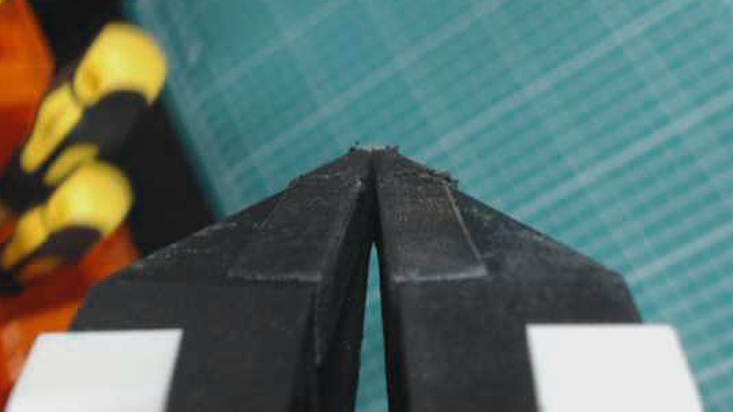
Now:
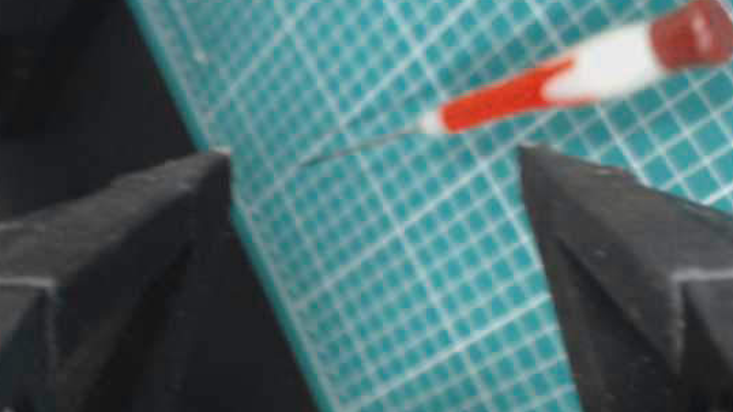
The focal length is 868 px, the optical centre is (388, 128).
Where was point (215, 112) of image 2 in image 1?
[199, 101]
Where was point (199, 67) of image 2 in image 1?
[189, 67]
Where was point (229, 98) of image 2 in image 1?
[215, 91]
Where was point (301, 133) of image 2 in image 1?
[283, 119]
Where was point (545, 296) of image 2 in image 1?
hidden
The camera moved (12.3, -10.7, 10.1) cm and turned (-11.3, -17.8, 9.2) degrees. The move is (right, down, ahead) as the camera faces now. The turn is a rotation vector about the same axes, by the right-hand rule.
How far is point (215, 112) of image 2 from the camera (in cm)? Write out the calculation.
Match in image 1: (199, 101)
Lens distortion: small
With the camera's turn undone = (199, 101) rotated by (11.3, 17.8, -9.2) degrees = (454, -63)
Disparity in x = 454 − 215 = 239 px
Pixels from centre = 454 − 388 = 66 px
Depth = (focal length × move right − pixels from centre × move ahead) / disparity = (868 × 12.3 − 66 × 10.1) / 239 = (10676.4 − 666.6) / 239 = 10009.8 / 239 = 41.9 cm
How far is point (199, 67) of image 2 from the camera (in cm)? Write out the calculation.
Match in image 1: (189, 67)
Lens distortion: small
With the camera's turn undone = (189, 67) rotated by (11.3, 17.8, -9.2) degrees = (439, -95)
Disparity in x = 439 − 199 = 240 px
Pixels from centre = 439 − 388 = 51 px
Depth = (focal length × move right − pixels from centre × move ahead) / disparity = (868 × 12.3 − 51 × 10.1) / 240 = (10676.4 − 515.1) / 240 = 10161.3 / 240 = 42.3 cm
